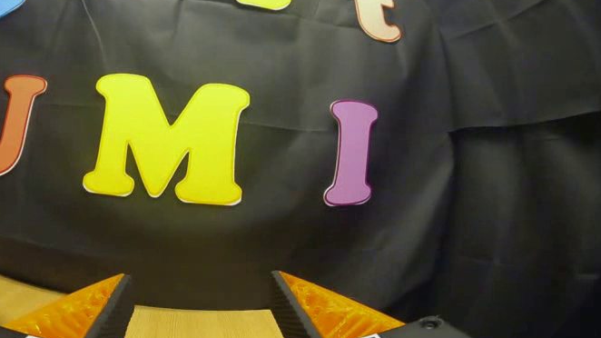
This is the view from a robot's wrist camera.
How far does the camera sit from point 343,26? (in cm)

83.9 cm

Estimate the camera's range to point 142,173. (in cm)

58.8 cm

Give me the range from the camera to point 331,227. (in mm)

796 mm

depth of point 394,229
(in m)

0.870 m

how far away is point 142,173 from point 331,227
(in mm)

520 mm

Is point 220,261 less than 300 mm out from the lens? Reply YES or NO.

NO

